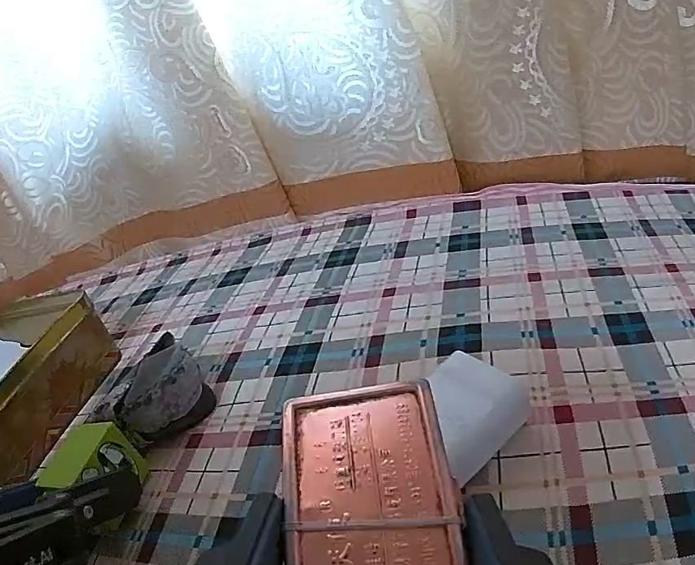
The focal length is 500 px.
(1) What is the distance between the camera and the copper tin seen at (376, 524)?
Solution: ~4.0 inches
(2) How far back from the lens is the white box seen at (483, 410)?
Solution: ~6.4 inches
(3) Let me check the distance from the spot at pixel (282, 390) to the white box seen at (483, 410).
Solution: ~4.3 inches
